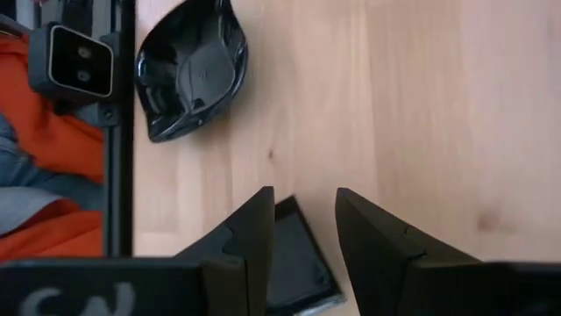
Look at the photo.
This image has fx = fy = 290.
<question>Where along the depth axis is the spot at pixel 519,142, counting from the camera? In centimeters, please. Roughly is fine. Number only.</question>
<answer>14</answer>
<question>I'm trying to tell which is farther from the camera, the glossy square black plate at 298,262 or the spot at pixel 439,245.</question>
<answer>glossy square black plate at 298,262</answer>
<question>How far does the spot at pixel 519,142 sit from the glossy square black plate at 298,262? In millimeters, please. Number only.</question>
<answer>130</answer>
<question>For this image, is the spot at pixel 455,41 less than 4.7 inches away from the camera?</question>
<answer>Nope.</answer>
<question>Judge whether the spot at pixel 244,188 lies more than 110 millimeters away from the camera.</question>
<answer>Yep.</answer>
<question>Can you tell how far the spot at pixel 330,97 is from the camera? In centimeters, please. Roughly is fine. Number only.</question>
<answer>17</answer>
